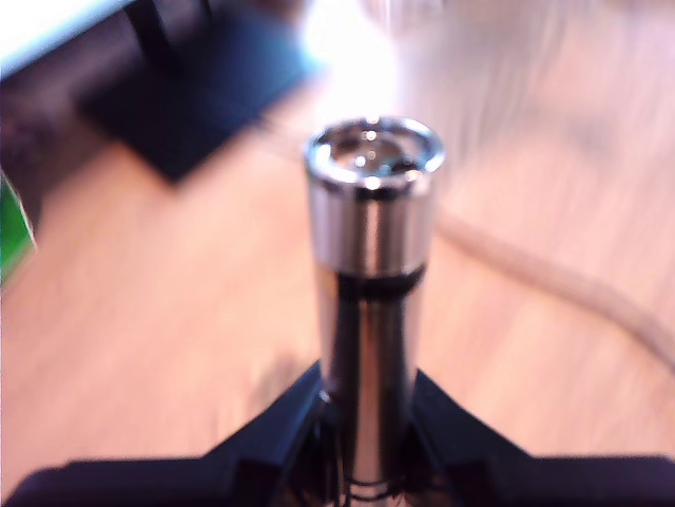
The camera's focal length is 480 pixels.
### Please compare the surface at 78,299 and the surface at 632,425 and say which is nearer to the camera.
the surface at 632,425

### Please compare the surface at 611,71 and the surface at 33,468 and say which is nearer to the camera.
the surface at 33,468

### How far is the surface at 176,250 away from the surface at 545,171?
roughly 27 centimetres

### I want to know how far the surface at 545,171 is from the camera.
roughly 34 centimetres

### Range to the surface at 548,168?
roughly 34 centimetres

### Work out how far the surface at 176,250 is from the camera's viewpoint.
roughly 35 centimetres

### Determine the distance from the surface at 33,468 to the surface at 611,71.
roughly 49 centimetres

